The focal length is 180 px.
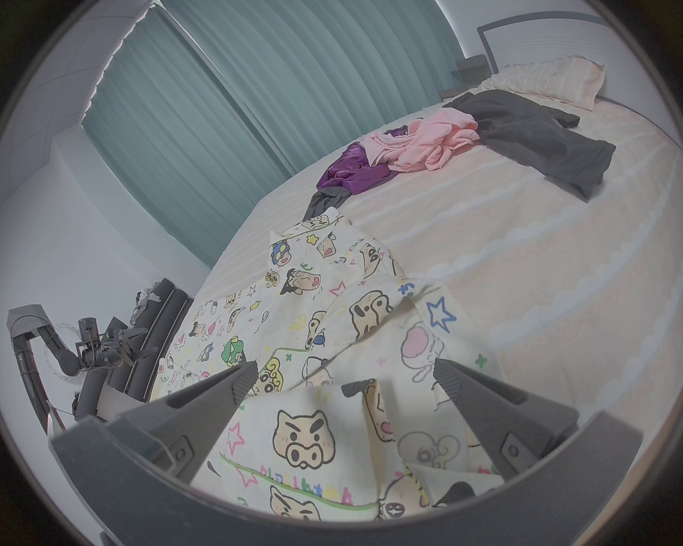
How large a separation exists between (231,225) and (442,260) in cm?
203.1

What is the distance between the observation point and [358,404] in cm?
9.0

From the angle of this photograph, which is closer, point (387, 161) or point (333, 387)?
point (333, 387)

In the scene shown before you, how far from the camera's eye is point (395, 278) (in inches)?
6.20

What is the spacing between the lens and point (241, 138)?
1.16 metres

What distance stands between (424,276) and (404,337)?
0.06m

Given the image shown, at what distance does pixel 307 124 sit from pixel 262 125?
1.148ft

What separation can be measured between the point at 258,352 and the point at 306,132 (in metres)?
1.55

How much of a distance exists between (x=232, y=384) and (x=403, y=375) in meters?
0.11

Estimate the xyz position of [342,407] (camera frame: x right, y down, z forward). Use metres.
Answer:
(0.001, 0.078, 0.093)

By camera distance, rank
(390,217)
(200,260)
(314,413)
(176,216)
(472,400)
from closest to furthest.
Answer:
(472,400) → (314,413) → (390,217) → (176,216) → (200,260)

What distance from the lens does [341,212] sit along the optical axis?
35.7 centimetres

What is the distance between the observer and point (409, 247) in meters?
0.20

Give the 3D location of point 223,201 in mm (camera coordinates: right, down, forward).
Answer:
(-1131, -693, 1516)

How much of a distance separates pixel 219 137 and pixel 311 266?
1686mm

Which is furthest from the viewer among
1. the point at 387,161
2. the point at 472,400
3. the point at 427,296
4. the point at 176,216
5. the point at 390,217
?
the point at 176,216

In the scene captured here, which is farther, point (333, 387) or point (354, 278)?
point (354, 278)

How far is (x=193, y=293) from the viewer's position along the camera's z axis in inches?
67.64

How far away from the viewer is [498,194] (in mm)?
174

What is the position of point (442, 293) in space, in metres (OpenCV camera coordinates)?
(0.073, 0.015, 0.122)

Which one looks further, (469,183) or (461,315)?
(469,183)

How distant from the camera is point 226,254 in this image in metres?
0.72

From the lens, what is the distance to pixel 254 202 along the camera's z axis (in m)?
1.57
